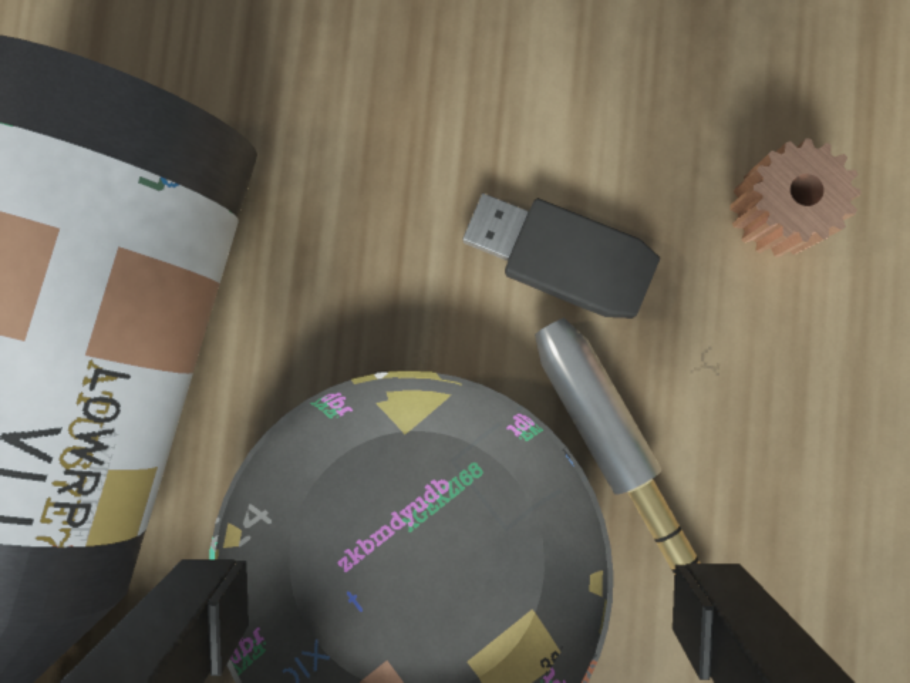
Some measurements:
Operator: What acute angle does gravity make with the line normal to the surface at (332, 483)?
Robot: 0°
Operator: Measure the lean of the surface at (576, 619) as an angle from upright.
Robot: 41°
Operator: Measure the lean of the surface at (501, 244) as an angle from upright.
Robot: 89°
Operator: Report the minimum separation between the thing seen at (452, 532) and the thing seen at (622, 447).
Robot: 0.3 inches
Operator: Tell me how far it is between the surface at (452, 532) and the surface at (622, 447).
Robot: 1.7 inches
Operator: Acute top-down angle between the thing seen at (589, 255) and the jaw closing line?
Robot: 23°
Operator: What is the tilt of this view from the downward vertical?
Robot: 6°
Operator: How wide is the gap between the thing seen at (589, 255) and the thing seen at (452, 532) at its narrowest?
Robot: 1.1 inches
